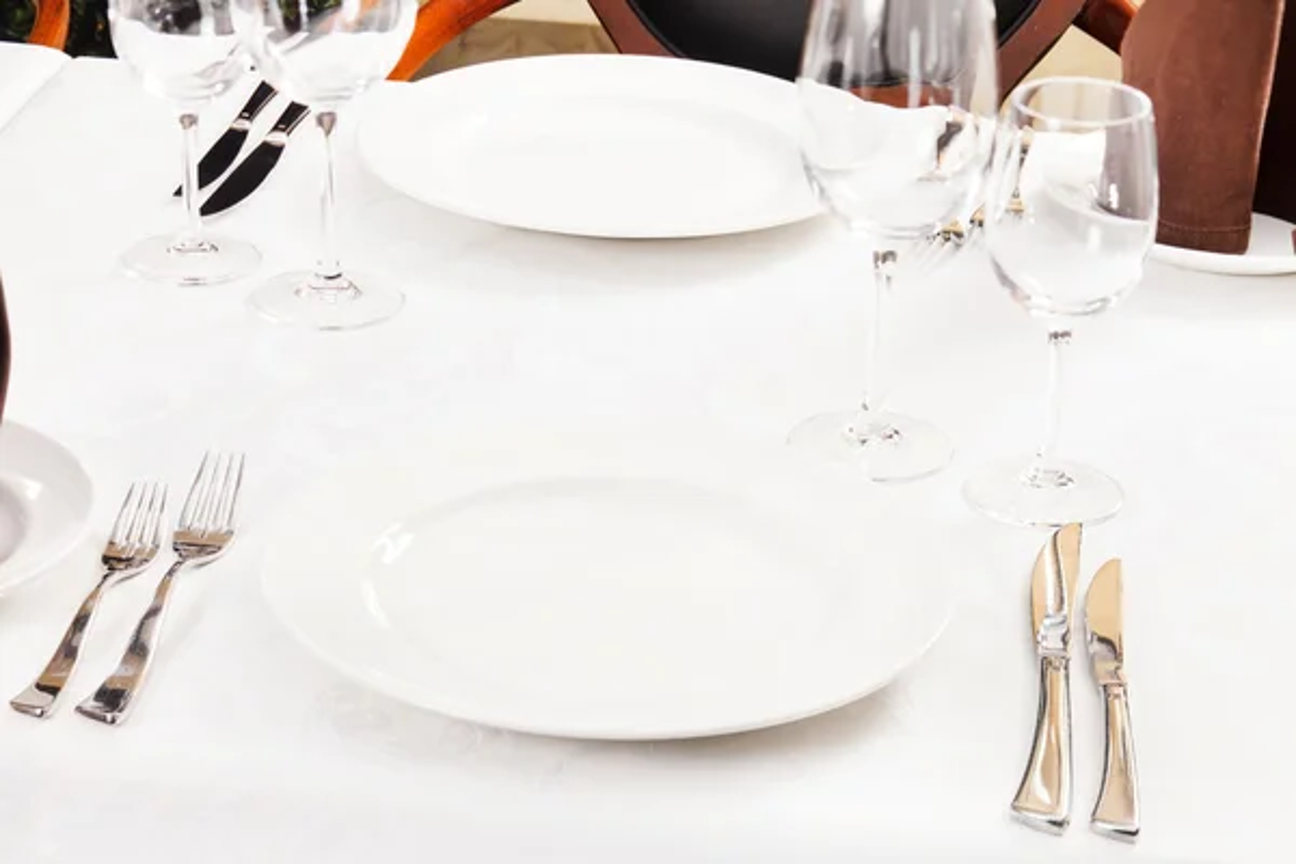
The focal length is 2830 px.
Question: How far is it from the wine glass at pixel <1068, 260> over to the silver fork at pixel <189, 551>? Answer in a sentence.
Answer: The wine glass at pixel <1068, 260> and the silver fork at pixel <189, 551> are 0.42 meters apart.

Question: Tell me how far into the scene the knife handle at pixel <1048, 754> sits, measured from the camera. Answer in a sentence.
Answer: The estimated depth of the knife handle at pixel <1048, 754> from the camera is 1.11 meters.

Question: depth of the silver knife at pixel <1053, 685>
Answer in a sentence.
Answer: Relative to the camera, the silver knife at pixel <1053, 685> sits at a depth of 1.15 meters.

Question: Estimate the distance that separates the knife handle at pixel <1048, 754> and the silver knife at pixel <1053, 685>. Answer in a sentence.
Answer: distance from the knife handle at pixel <1048, 754> to the silver knife at pixel <1053, 685> is roughly 0.05 meters

